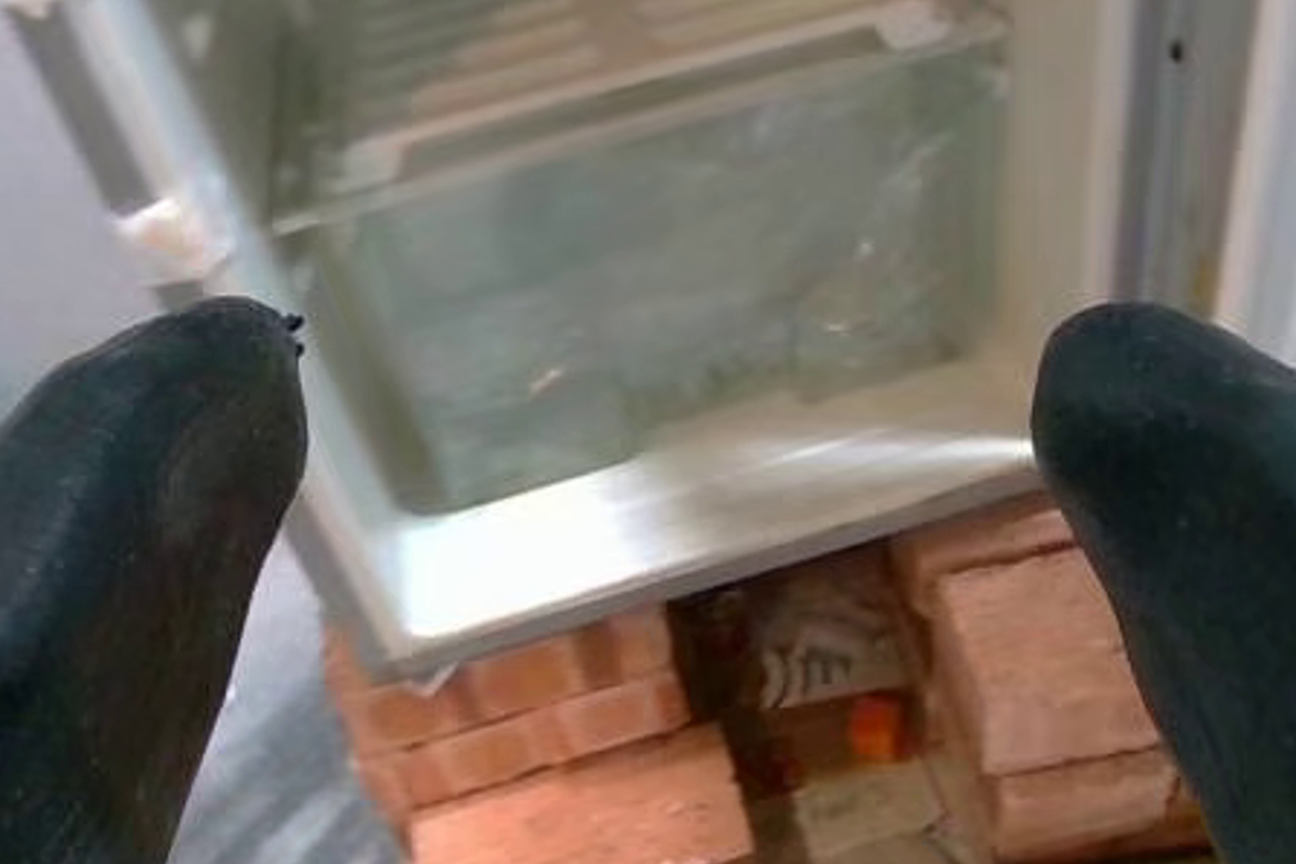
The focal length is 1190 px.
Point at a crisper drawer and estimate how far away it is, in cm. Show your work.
Position in the image: (543, 317)
Opposite edges: (359, 378), (993, 190)
Size in the image = sqrt((993 - 359)^2 + (378 - 190)^2) = 661 px
Physical size ≈ 36.7 cm
Distance from the camera = focal length * physical size / size in the image = 1190 * 36.7 / 661 = 66.1 cm
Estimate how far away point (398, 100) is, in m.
0.605
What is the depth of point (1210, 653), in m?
0.077
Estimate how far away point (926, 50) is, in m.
0.586
